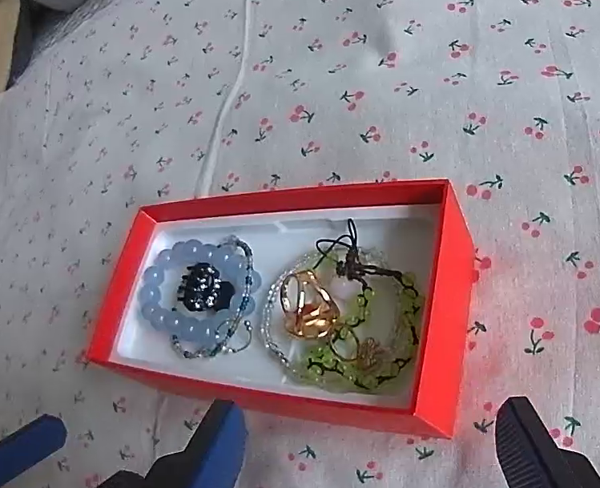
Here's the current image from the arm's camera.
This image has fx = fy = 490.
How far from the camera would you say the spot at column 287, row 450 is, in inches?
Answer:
Estimated at 8.5 inches.
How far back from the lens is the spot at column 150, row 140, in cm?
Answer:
About 38.5 centimetres from the camera.
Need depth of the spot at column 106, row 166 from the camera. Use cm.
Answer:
Estimated at 40.2 centimetres.
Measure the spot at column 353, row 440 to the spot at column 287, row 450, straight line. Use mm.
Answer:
Around 34 millimetres.
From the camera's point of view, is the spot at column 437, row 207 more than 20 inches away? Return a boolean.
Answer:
False
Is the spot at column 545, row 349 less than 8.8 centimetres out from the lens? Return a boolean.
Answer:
False
